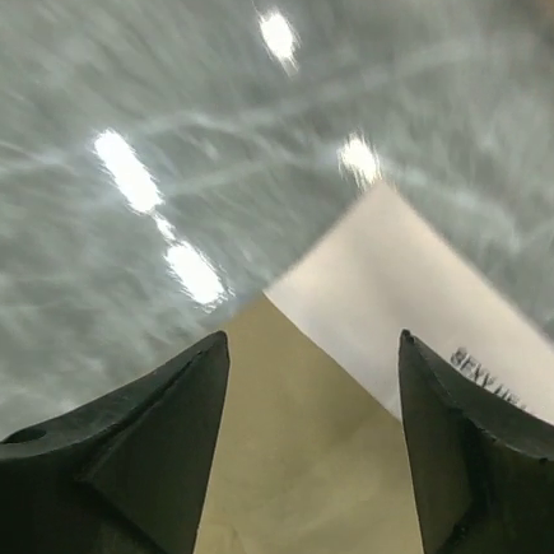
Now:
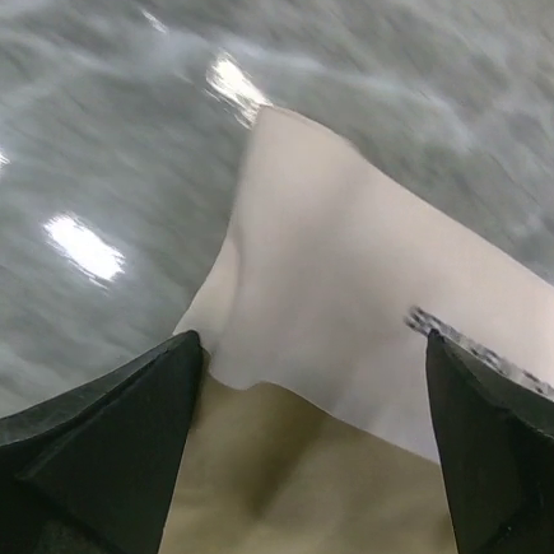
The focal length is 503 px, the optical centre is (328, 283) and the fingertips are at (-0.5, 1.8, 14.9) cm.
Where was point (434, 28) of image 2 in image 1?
[507, 170]
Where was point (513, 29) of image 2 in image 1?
out of view
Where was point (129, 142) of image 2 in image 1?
[298, 206]
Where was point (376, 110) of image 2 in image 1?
[458, 215]
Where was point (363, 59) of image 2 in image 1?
[456, 181]
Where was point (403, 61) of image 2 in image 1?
[482, 187]
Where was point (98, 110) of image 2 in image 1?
[285, 184]
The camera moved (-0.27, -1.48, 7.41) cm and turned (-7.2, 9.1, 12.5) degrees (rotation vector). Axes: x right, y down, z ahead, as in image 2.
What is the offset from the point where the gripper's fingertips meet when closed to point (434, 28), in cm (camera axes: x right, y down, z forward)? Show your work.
Same point in image 1: (507, 170)
Lens distortion: small
With the camera's turn undone = (507, 170) rotated by (7.2, -9.1, -12.5) degrees = (392, 79)
Shift in y = 79 - 28 = 51 px
Pixels from centre = 79 - 283 = -204 px
Depth = (focal length * move down - pixels from centre * move ahead) / shift = (503 * (-1.48) - (-204) * 7.41) / 51 = (-744.44 - (-1511.64)) / 51 = 767.2 / 51 = 15.0 cm
Right of the camera = (x - centre x) * depth / focal length = (434 - 328) * 15.0 / 503 = 3.2 cm
Down from the camera = (y - centre y) * depth / focal length = (28 - 283) * 15.0 / 503 = -7.6 cm
Offset = (right, down, depth) - fingertips = (3.2, -7.6, 15.0) - (-0.5, 1.8, 14.9) = (3.7, -9.4, 0.1) cm
Between the fingers? no
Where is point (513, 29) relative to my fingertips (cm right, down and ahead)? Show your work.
Same point in image 1: out of view, so can't triangulate
Depth by eye ≈ 15.1 cm
Right of the camera = (x - centre x) * depth / focal length = (513 - 328) * 15.1 / 503 = 5.6 cm
Down from the camera = (y - centre y) * depth / focal length = (29 - 283) * 15.1 / 503 = -7.6 cm
Offset = (right, down, depth) - fingertips = (5.6, -7.6, 15.1) - (-0.5, 1.8, 14.9) = (6.1, -9.4, 0.2) cm
Between the fingers? no
